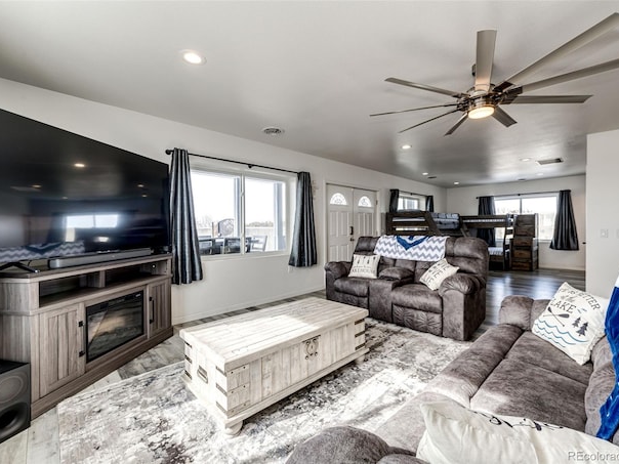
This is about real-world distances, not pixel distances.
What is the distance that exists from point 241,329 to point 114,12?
2249mm

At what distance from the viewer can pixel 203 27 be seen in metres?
1.91

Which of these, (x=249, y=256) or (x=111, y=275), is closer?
(x=111, y=275)

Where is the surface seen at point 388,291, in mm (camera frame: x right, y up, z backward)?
(983, -738, -3580)

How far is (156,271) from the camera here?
3240 millimetres

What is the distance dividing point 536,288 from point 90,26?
7.41 meters

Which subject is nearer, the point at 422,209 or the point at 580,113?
the point at 580,113

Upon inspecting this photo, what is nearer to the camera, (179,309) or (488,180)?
(179,309)

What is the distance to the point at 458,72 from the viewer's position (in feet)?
8.16

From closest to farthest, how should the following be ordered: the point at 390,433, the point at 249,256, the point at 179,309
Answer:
1. the point at 390,433
2. the point at 179,309
3. the point at 249,256

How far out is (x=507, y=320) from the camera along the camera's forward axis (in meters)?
2.23

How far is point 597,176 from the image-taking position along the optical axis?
418cm

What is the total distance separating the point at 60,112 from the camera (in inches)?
111

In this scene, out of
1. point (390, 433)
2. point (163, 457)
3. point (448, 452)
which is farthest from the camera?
point (163, 457)

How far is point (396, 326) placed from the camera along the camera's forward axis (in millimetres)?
3505

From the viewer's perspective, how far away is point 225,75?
2.51 m

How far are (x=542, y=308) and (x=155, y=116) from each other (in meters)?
4.29

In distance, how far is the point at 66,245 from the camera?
2.27 meters

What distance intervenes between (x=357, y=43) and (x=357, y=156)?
11.2ft

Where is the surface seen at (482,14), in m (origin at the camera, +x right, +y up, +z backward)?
(1.08, 1.37, -1.82)

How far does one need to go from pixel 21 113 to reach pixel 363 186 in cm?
559

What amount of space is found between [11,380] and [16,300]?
49cm

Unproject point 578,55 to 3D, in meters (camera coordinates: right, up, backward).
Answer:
(2.07, 1.36, -2.24)
